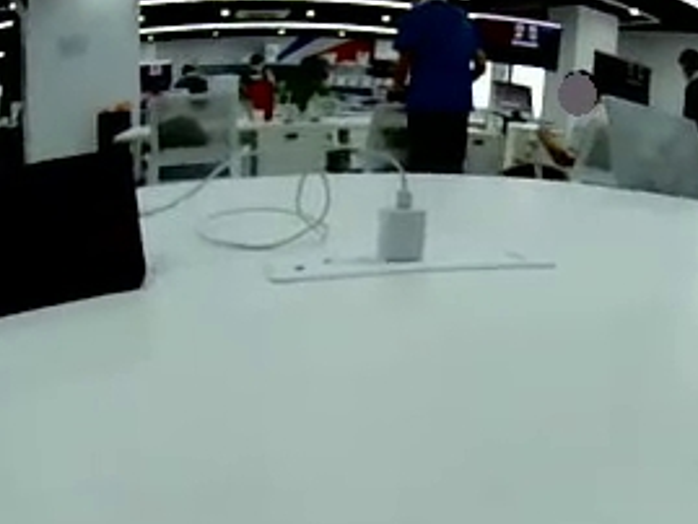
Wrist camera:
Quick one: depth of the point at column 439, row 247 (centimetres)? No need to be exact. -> 60 centimetres
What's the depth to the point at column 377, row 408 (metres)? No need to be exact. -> 0.29 metres
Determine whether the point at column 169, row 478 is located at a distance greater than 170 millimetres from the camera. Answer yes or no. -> yes
